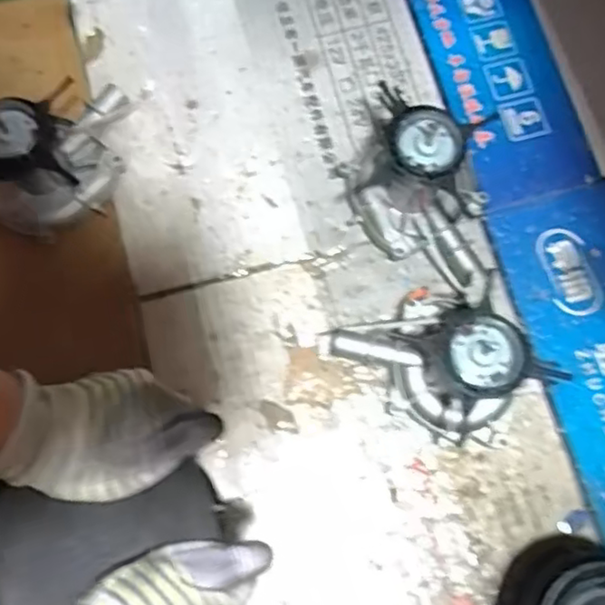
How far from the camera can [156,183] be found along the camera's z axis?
59.9 centimetres

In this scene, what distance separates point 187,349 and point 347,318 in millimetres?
141

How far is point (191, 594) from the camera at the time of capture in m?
0.353

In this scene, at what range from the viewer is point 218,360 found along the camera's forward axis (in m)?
0.558

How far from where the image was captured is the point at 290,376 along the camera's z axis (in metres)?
0.555

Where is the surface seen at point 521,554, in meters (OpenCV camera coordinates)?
(0.174, 0.201, 0.513)

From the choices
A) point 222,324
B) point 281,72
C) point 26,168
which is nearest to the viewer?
point 26,168

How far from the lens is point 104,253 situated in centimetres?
57.5

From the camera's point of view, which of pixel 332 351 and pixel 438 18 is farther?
pixel 438 18

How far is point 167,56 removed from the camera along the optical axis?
2.060 feet

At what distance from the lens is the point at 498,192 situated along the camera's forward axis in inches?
23.31

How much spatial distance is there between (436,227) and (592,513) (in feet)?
0.873

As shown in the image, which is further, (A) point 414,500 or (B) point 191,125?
(B) point 191,125

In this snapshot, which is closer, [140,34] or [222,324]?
[222,324]

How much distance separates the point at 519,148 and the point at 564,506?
32.0 centimetres

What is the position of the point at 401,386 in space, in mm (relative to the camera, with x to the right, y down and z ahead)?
(81, 68, 525)

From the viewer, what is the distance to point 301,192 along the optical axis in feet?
1.957

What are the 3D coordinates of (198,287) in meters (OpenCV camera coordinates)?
(-0.092, -0.013, 0.574)

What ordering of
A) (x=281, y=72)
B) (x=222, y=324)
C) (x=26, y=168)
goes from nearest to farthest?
1. (x=26, y=168)
2. (x=222, y=324)
3. (x=281, y=72)

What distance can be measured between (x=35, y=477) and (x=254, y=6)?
48.6 cm

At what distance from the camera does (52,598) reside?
37.8 centimetres

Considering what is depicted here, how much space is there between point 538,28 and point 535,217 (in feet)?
0.666

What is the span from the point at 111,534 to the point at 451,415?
0.900 feet
